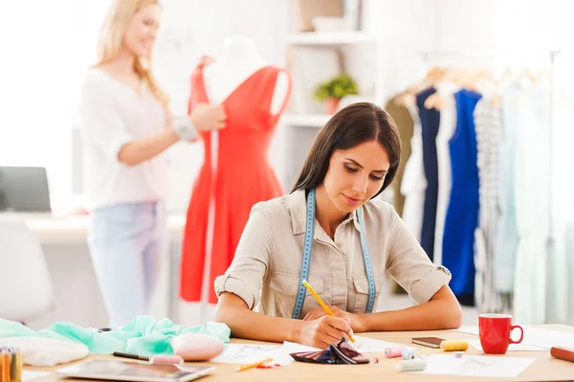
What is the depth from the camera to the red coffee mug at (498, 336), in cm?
339.5
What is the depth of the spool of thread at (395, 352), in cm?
333.0
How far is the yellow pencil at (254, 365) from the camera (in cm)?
317.2
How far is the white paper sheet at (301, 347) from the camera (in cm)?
339.4
